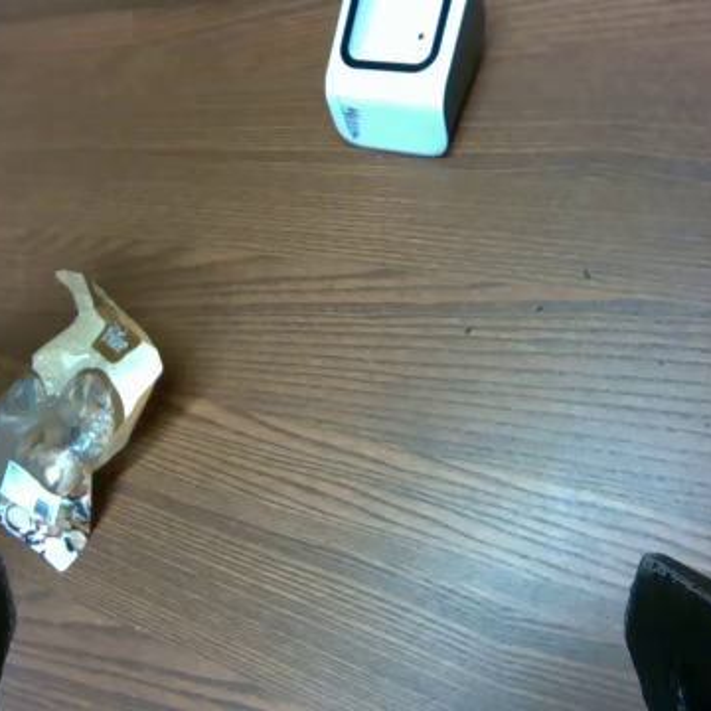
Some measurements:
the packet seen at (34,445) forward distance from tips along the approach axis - 32.5 cm.
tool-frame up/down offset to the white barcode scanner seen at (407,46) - 8.0 cm up.
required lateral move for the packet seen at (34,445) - Left.
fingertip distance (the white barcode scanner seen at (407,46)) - 40.8 cm.
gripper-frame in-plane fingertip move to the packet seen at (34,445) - 20.9 cm left, 18.6 cm down.
